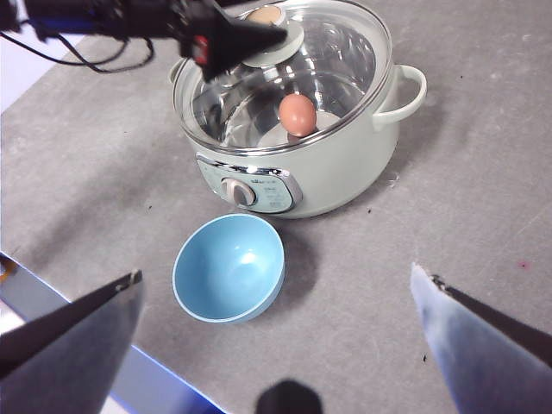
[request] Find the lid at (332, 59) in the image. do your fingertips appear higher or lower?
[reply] Lower
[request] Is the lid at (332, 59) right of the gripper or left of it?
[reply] Right
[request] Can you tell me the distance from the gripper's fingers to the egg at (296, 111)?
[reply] 13.3 inches
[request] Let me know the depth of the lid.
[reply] 18.4 inches
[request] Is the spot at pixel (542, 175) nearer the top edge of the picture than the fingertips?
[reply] Yes
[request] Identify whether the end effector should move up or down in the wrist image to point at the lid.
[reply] Up
